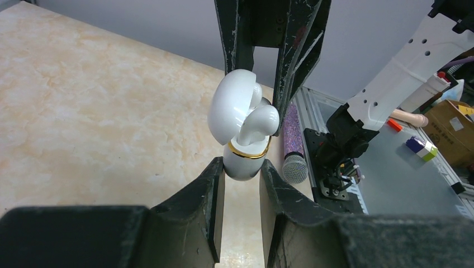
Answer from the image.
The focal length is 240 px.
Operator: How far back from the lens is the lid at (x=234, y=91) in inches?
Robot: The depth is 4.8 in.
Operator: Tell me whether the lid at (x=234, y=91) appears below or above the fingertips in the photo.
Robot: In the photo, the lid at (x=234, y=91) is above the fingertips.
